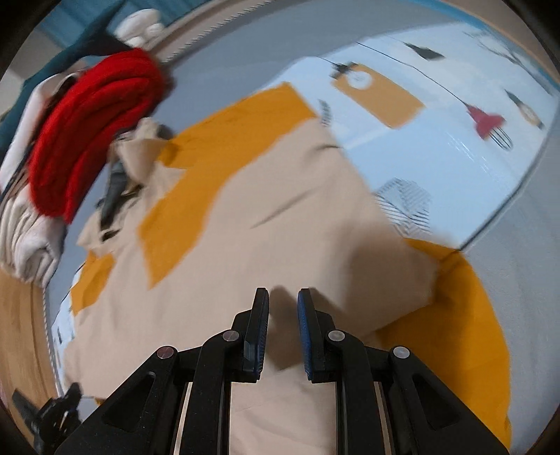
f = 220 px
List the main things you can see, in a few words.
Beige-and-mustard garment, bird-print sheet, rolled red cloth, white cloth, black gripper fingers

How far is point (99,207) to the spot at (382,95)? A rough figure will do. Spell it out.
Seventeen inches

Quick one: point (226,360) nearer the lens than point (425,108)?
Yes

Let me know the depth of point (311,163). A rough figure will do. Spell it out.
Six inches

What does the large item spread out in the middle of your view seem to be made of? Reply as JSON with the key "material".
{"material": "fabric"}

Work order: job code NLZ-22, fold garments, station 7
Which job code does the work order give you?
The job code is NLZ-22.

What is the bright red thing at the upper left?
A rolled-up cloth or garment

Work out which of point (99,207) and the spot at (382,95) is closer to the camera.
The spot at (382,95)

